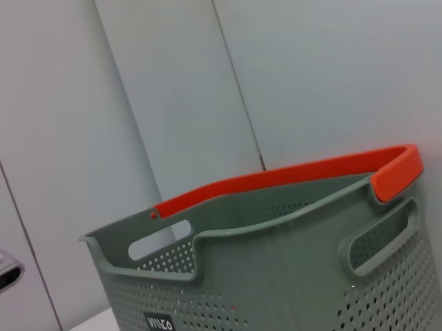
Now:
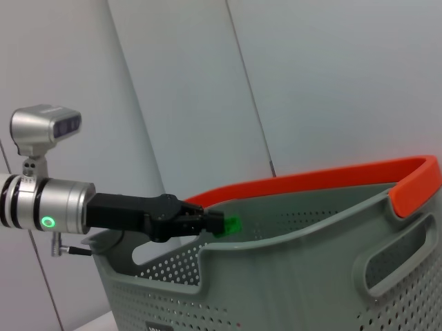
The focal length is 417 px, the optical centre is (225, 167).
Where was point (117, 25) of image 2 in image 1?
[106, 27]
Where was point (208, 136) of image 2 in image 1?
[199, 133]
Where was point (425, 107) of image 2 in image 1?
[404, 98]
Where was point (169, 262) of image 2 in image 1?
[165, 257]
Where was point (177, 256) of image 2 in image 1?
[173, 251]
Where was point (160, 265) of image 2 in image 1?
[156, 259]
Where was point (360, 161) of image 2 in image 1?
[345, 151]
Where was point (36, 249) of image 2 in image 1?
[32, 250]
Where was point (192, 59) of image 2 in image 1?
[181, 58]
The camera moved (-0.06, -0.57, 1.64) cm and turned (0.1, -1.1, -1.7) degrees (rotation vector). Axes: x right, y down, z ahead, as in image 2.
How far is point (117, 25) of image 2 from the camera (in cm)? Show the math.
In image 1: (106, 27)
Lens distortion: small
With the camera's turn undone = (106, 27) rotated by (-0.1, 1.1, 1.7) degrees = (119, 25)
Parallax in x = 119 - 117 = 2 px, too small to triangulate
Estimated depth ≈ 85.0 cm
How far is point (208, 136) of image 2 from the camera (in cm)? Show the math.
In image 1: (199, 133)
Lens distortion: small
With the camera's turn undone = (199, 133) rotated by (-0.1, 1.1, 1.7) degrees = (208, 133)
Parallax in y = 133 - 136 = -3 px, too small to triangulate
Estimated depth ≈ 69.9 cm
